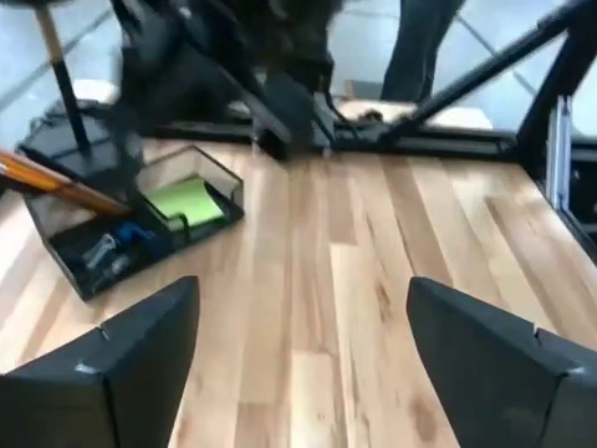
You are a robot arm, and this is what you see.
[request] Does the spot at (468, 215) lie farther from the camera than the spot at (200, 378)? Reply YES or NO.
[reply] YES
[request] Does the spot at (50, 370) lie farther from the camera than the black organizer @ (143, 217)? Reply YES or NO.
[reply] NO
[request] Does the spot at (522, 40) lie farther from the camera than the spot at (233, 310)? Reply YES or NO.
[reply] YES
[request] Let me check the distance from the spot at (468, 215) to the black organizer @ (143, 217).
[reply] 41.2cm
